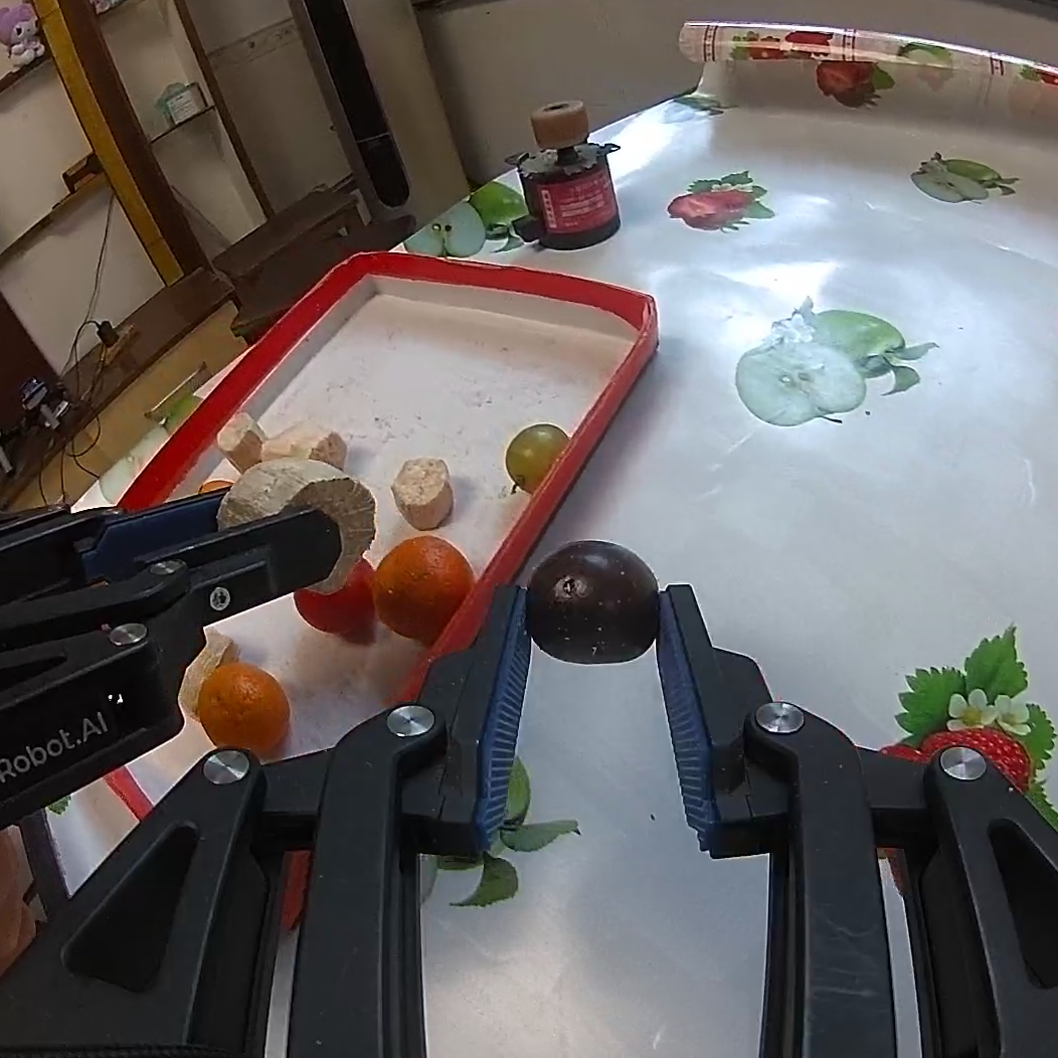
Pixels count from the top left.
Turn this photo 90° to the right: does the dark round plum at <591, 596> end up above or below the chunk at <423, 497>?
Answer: below
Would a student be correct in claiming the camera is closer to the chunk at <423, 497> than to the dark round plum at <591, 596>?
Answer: no
